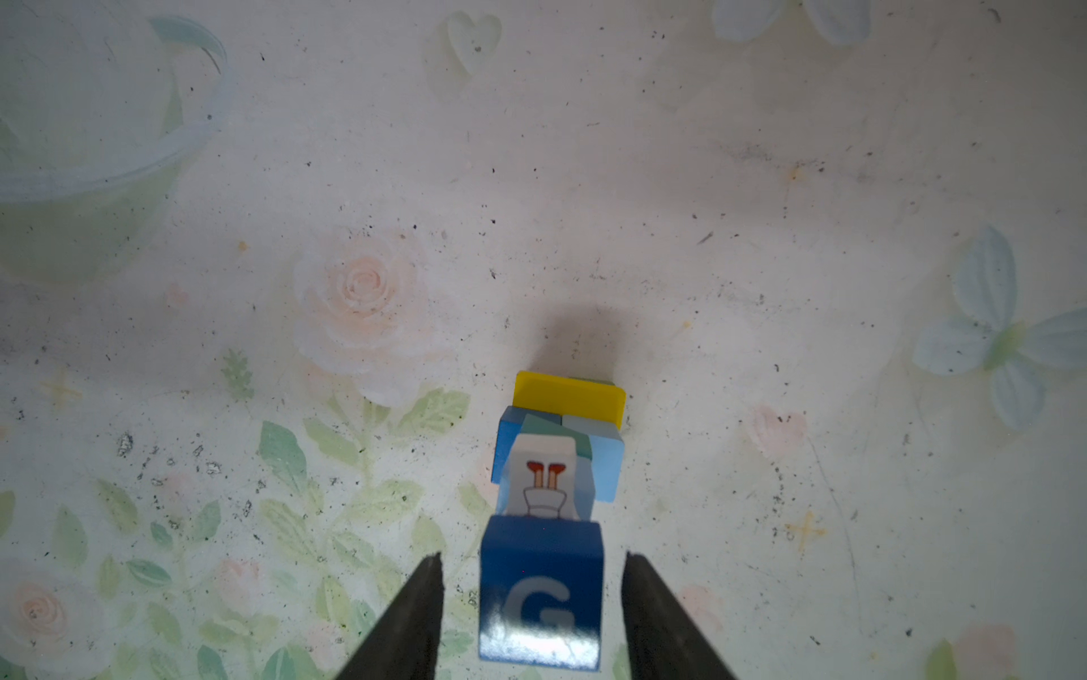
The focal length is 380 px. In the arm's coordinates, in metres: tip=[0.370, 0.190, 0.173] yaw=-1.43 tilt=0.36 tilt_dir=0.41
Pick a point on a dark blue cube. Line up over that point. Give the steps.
Dark blue cube: pixel (541, 558)
Going straight down, the gripper lands at: (529, 578)
Error right in the image ≈ 0.003 m
Error up in the image ≈ 0.008 m
Image right, in the arm's axes = (cos(yaw), sin(yaw)) = (cos(-1.43), sin(-1.43)) = (0.140, -0.990)
Image up, in the arm's axes = (-sin(yaw), cos(yaw)) = (0.990, 0.140)
Move = error right * image right + error up * image up = 0.003 * (0.140, -0.990) + 0.008 * (0.990, 0.140) = (0.008, -0.002) m
Target = tip + move = (0.370, 0.190) + (0.008, -0.002) = (0.378, 0.188) m
Distance to move = sqrt(0.008^2 + (-0.002)^2) = 0.008 m
Already lined up (within 0.02 m)? 0.008 < 0.02, so yes
